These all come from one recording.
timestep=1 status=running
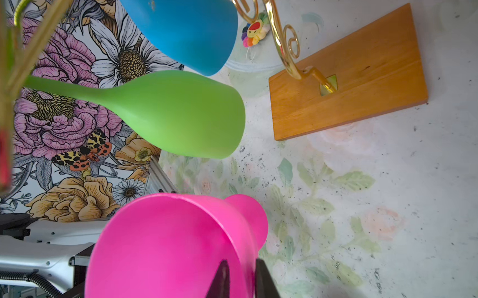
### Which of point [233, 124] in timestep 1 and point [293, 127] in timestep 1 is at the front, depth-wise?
Point [233, 124] in timestep 1 is closer to the camera.

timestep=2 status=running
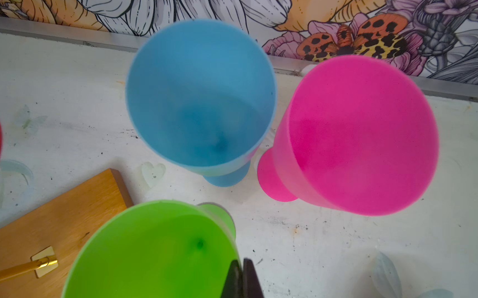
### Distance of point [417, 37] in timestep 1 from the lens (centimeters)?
The depth is 25.2 cm.

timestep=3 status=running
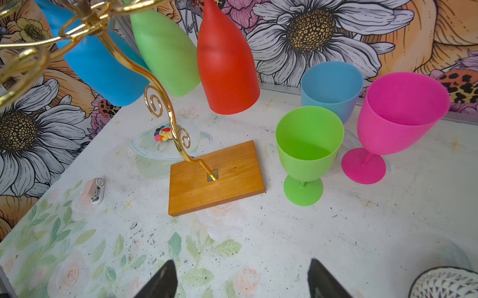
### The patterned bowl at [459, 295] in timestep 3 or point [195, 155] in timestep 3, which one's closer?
Looks like the patterned bowl at [459, 295] in timestep 3.

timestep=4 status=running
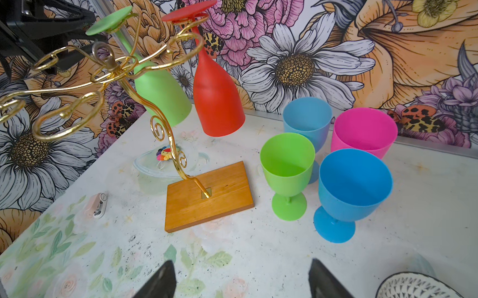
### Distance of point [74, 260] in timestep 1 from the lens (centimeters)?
25.4 cm, roughly.

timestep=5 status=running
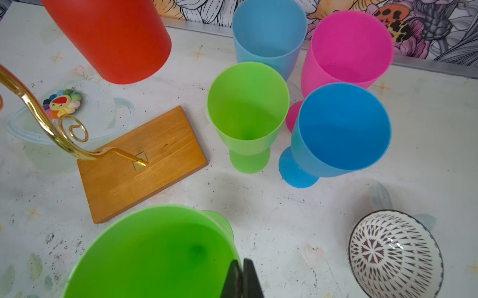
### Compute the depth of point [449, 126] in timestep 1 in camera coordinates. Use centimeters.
Roughly 22.2 cm.

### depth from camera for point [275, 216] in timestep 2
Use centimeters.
About 24.5 cm.

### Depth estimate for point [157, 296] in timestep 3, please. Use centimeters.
About 6.8 cm.

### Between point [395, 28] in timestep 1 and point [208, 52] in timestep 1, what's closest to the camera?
Point [208, 52] in timestep 1.

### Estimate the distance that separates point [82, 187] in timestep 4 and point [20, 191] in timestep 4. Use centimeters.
The distance is about 16.2 cm.

